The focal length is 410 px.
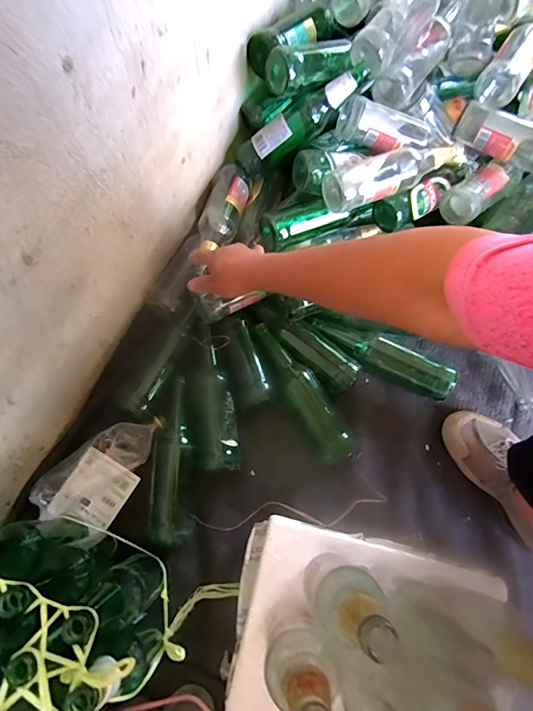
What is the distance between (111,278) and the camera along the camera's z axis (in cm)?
64.1

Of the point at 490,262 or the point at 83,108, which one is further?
the point at 83,108

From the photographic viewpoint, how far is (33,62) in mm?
378

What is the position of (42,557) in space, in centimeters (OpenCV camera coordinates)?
(-26.9, 24.2, 49.0)

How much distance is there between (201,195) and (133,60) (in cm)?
30.0

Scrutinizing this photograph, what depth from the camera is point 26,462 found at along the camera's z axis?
61.4 centimetres

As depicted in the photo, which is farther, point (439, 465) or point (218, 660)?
point (439, 465)

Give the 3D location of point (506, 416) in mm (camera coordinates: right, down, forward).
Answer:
(420, 107, 716)

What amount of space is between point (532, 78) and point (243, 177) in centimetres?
56.1

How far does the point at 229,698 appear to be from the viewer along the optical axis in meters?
0.488

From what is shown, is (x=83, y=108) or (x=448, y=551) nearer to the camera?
(x=83, y=108)

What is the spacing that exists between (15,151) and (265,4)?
0.579 metres

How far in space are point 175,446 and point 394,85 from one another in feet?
2.323

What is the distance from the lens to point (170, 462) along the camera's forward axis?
635mm

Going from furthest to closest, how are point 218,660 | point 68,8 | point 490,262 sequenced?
1. point 218,660
2. point 68,8
3. point 490,262

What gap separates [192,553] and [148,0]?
2.435 ft

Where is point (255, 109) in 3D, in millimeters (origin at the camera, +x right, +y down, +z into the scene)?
(-20, -460, 765)

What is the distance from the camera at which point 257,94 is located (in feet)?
2.456

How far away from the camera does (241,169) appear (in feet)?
2.479

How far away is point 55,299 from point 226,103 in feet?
1.509

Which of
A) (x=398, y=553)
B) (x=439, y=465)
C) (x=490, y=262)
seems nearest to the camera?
(x=490, y=262)

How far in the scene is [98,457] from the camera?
0.686m

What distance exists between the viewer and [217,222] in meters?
0.771
